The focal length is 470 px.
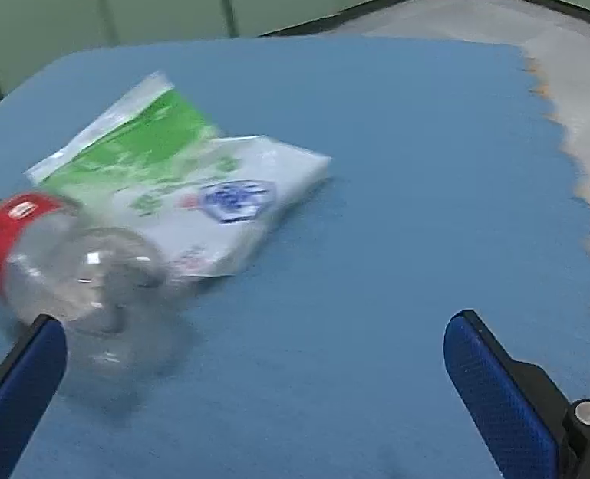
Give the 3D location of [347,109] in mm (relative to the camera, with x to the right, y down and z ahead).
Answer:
(38, -93, 328)

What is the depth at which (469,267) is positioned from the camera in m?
0.210

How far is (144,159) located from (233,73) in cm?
15.6

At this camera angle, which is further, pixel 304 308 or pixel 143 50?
pixel 143 50

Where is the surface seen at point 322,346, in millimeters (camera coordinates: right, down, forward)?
(12, 45, 197)

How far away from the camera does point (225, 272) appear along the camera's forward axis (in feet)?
0.752

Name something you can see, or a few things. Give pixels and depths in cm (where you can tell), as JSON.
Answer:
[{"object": "green-white bag", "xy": [179, 169], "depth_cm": 27.7}, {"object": "clear bottle", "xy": [83, 273]}, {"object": "blue mat", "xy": [370, 242], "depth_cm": 23.4}]

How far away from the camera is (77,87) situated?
0.440 metres

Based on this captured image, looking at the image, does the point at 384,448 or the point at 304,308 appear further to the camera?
the point at 304,308

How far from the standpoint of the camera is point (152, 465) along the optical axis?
16.5 centimetres

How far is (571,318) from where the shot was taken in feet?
0.580

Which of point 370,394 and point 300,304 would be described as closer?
point 370,394

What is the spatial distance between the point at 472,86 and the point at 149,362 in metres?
0.289

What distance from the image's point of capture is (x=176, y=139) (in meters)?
0.292

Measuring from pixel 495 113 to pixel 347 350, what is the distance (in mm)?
201

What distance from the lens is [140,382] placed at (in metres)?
0.194

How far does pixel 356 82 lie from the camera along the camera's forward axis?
1.168 ft

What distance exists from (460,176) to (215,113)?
0.631 ft
